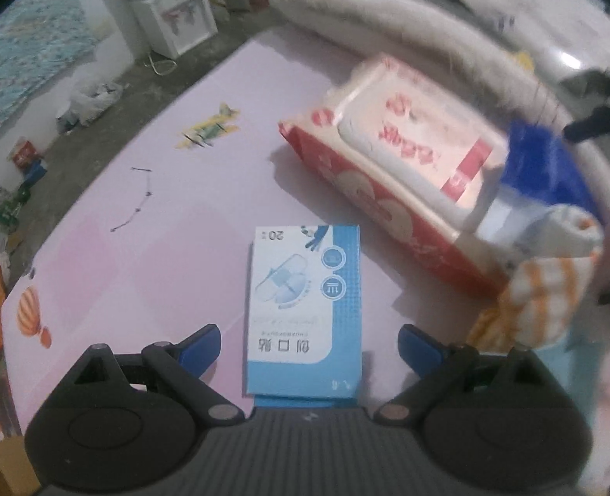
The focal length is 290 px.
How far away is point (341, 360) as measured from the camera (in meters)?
0.16

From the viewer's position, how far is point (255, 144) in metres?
0.25

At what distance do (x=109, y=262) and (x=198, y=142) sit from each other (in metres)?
0.14

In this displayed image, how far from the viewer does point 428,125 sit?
0.568 feet

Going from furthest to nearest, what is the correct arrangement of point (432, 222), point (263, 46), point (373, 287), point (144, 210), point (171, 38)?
point (171, 38) > point (263, 46) > point (144, 210) > point (373, 287) > point (432, 222)

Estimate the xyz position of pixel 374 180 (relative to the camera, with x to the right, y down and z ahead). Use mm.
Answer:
(43, -42, 174)

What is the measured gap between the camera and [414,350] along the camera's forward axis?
11.9cm

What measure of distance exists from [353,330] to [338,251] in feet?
0.16

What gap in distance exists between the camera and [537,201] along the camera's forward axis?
11.3 cm

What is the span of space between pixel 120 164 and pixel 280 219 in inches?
7.84

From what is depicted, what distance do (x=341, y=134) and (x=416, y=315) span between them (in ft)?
0.43

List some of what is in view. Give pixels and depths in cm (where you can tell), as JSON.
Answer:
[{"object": "pink mat", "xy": [159, 251], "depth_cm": 22.4}, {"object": "blue box", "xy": [305, 306]}]

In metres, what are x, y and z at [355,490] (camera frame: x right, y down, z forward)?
(0.008, 0.040, 0.036)

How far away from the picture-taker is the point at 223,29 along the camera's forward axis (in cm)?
110.9

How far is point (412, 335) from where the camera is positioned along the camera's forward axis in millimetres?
121

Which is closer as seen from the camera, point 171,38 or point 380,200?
point 380,200

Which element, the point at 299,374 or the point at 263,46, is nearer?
the point at 299,374

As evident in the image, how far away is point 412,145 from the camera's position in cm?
17.1
